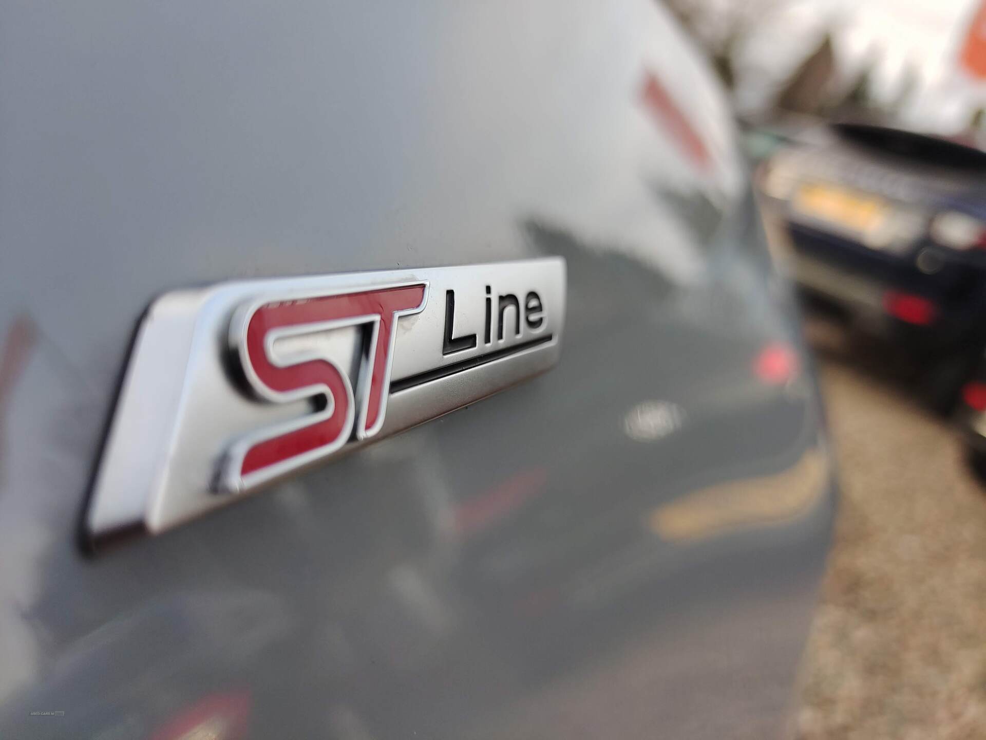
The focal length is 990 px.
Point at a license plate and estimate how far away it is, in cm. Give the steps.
Location: (842, 207)
Opposite edges: (796, 197), (886, 218)
Apparent size = √((886 - 796)² + (218 - 197)²) = 92 px
Real size ≈ 42.0 cm
Distance from the camera = focal length · real size / apparent size = 990 · 42.0 / 92 = 452.0 cm
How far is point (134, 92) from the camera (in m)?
0.835
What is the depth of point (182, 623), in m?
0.836
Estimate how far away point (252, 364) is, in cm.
80.4
